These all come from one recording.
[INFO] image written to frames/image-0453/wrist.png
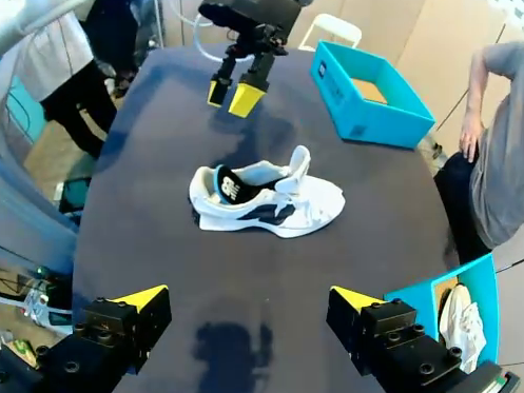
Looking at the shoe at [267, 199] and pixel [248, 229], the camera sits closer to the shoe at [267, 199].
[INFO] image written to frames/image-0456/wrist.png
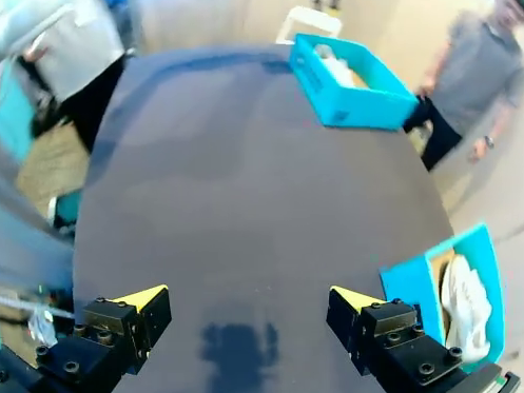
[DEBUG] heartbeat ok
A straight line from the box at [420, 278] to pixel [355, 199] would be 0.239 metres long.
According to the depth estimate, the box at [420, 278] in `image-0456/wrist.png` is 0.285 metres from the camera.
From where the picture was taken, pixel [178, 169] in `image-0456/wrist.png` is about 0.466 metres away.
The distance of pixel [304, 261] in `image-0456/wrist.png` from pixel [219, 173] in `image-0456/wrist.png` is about 0.252 metres.
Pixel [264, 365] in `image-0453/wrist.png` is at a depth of 0.299 metres.
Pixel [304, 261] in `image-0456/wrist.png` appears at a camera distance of 0.399 metres.
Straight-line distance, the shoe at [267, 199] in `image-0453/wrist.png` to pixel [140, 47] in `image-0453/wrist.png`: 2.384 metres.
